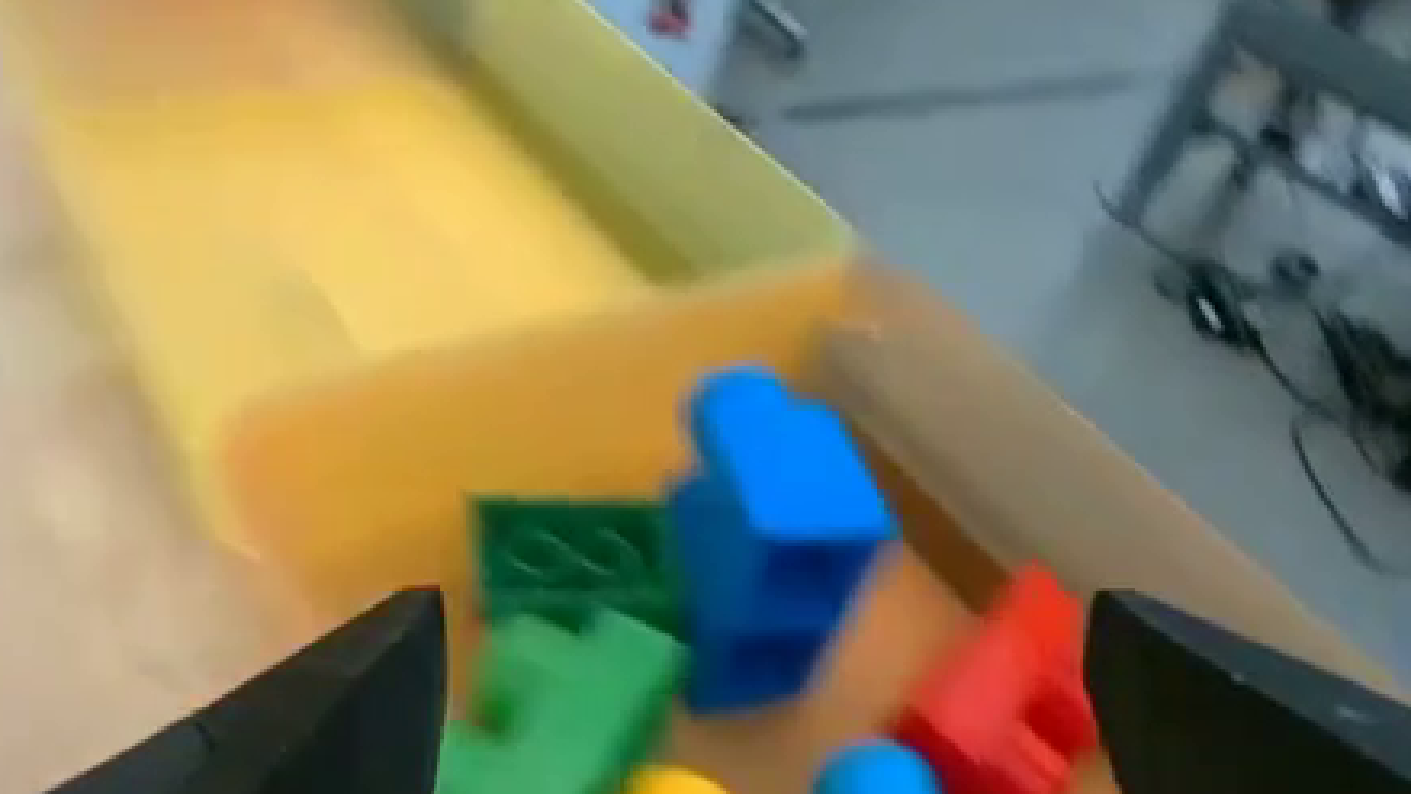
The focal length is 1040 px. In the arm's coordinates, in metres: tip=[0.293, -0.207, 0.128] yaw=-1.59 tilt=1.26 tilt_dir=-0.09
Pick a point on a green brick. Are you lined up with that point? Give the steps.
Green brick: at (576, 557)
Going straight down, the gripper lands: below the picture
Offset right in the picture ≈ -0.015 m
Offset up in the picture ≈ 0.110 m
Picture right, in the arm's axes = (cos(yaw), sin(yaw)) = (cos(-1.59), sin(-1.59)) = (-0.019, -1.000)
Picture up, in the arm's axes = (-sin(yaw), cos(yaw)) = (1.000, -0.019)
Move = offset right × picture right + offset up × picture up = -0.015 × (-0.019, -1.000) + 0.110 × (1.000, -0.019) = (0.110, 0.013) m
Target = tip + move = (0.293, -0.207) + (0.110, 0.013) = (0.403, -0.194) m
Distance to move = √(0.110² + 0.013²) = 0.111 m
Lined up (within 0.02 m)? 0.111 ≥ 0.02, so no
